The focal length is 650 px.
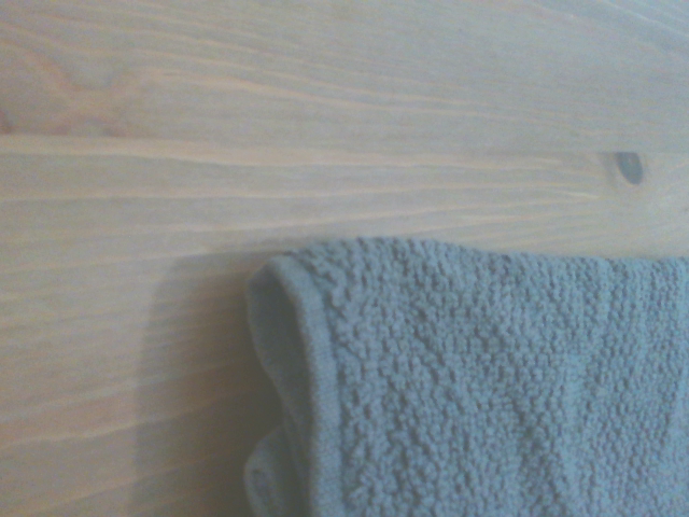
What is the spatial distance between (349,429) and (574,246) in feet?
0.456

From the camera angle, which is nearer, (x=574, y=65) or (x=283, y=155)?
(x=283, y=155)

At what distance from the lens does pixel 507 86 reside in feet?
0.734

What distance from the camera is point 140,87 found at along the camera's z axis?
13.1 cm

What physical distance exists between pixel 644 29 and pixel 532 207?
0.484 ft

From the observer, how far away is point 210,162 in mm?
140

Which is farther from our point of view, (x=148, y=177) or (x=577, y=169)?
(x=577, y=169)

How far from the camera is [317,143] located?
0.528ft

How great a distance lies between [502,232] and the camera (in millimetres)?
209

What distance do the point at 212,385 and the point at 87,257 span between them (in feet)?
0.116

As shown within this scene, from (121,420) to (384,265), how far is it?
64 millimetres

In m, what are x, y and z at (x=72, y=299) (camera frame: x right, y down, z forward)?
(-0.048, 0.007, 0.117)

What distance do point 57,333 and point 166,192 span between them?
0.113ft

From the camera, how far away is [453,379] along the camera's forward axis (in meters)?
0.157

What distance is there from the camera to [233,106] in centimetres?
14.5

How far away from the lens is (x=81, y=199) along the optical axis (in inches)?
4.73

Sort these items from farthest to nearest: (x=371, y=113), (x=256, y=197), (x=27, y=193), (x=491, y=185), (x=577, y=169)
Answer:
(x=577, y=169) > (x=491, y=185) > (x=371, y=113) > (x=256, y=197) > (x=27, y=193)

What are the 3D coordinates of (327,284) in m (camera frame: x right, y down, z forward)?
(-0.003, 0.006, 0.136)

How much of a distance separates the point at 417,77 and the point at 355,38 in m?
0.025

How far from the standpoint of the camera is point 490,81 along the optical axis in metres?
0.217

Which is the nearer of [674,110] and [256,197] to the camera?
[256,197]

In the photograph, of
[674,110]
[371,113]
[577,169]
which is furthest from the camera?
[674,110]

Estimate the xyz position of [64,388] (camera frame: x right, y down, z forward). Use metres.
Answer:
(-0.049, 0.023, 0.114)
